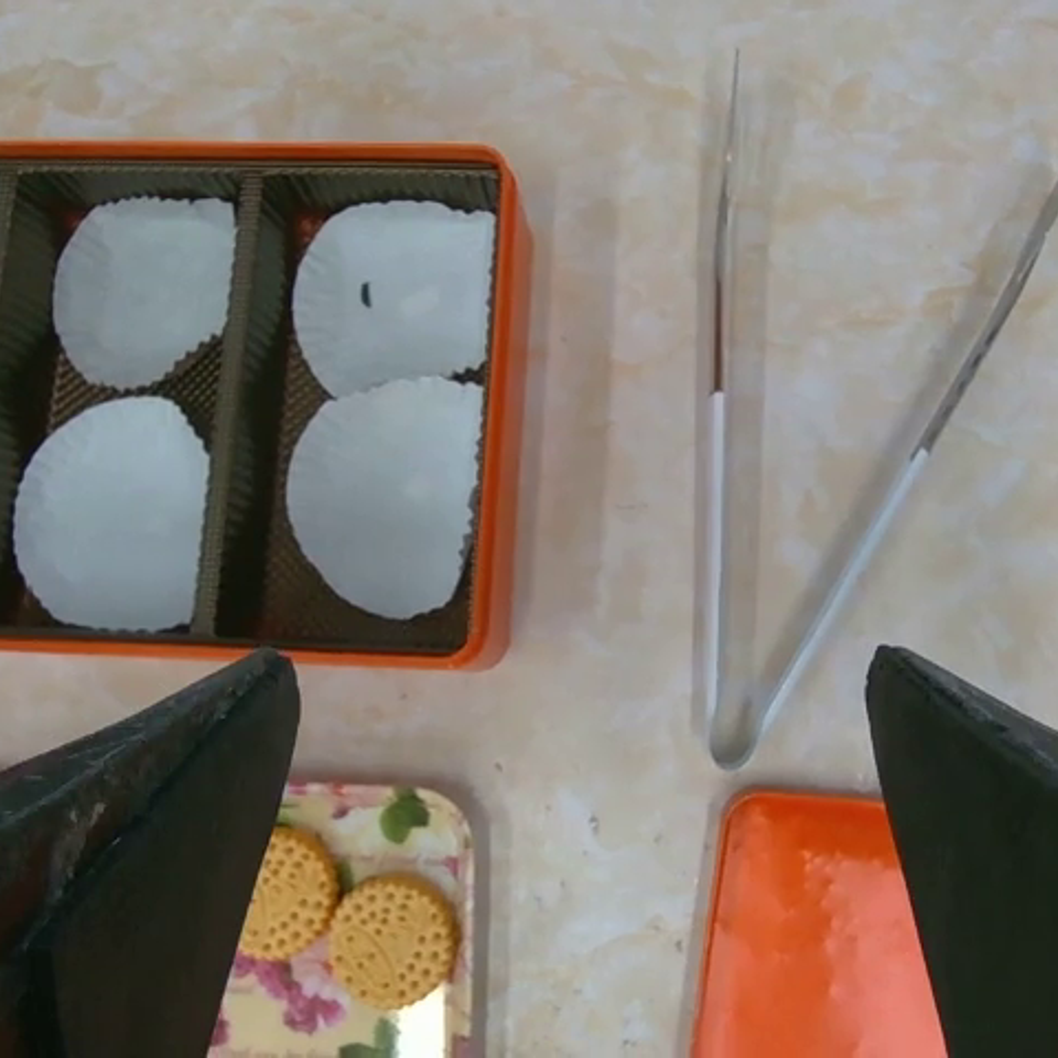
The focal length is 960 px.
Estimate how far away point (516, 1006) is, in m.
0.368
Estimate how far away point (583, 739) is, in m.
0.383
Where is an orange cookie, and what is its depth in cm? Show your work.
Location: (395, 920)
Opposite edges: (329, 943), (457, 943)
Apparent span = 457 - 329 = 128 px
True span ~ 4.9 cm
Distance = focal length * true span / apparent span = 960 * 4.9 / 128 = 36.8 cm
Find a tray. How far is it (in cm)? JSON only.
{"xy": [395, 827], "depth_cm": 37.8}
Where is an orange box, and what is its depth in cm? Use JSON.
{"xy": [128, 164], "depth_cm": 38.5}
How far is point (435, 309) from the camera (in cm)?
40.9
